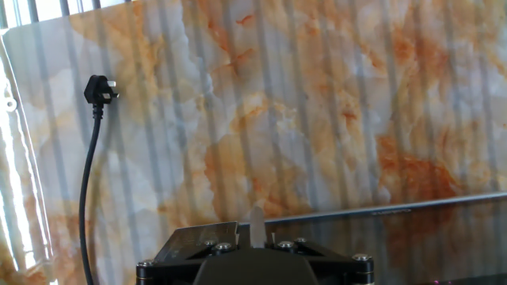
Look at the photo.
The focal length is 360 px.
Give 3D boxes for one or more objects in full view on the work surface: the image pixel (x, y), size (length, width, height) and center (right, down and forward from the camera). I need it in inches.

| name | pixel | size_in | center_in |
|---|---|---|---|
| black power plug | [98, 90] | [1.4, 1.3, 1.2] | [-7.4, -2.5, 17.7] |

